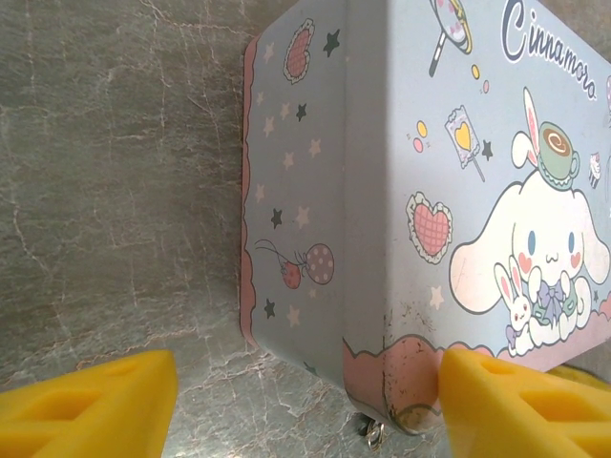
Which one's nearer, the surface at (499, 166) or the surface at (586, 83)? surface at (499, 166)
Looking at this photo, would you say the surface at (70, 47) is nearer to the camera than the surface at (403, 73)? Nope.
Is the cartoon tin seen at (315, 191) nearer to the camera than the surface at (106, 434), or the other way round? surface at (106, 434)
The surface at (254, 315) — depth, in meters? 0.131
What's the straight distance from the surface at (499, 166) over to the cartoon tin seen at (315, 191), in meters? 0.056
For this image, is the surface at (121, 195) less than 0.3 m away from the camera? Yep.
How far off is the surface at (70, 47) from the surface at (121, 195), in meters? 0.046
